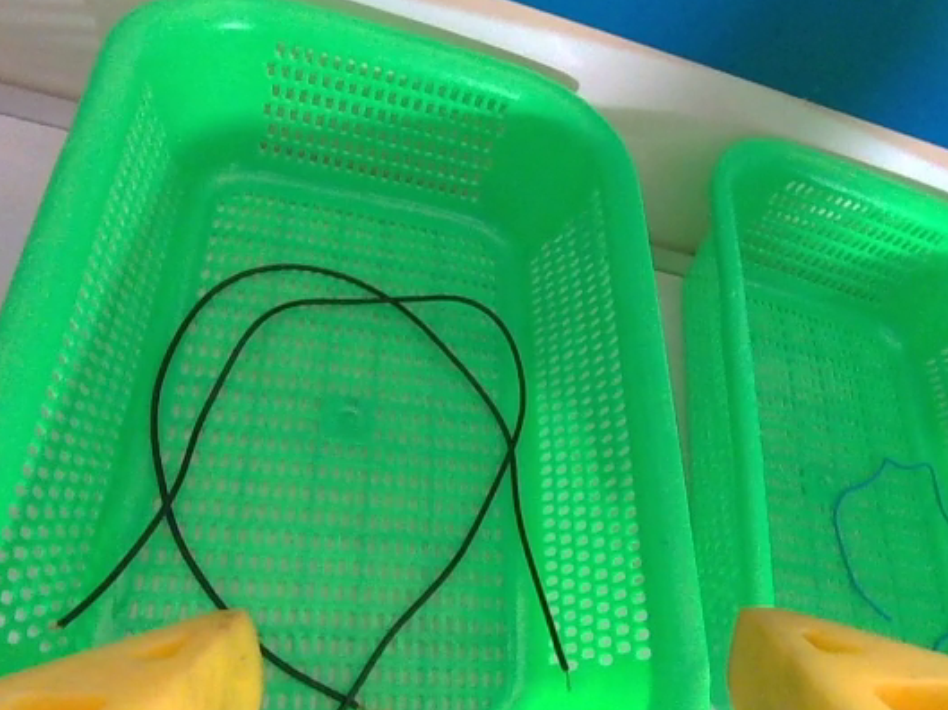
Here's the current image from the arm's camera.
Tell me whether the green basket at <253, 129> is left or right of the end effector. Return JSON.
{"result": "left"}
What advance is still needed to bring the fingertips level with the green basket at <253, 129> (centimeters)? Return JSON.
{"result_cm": 34.5}
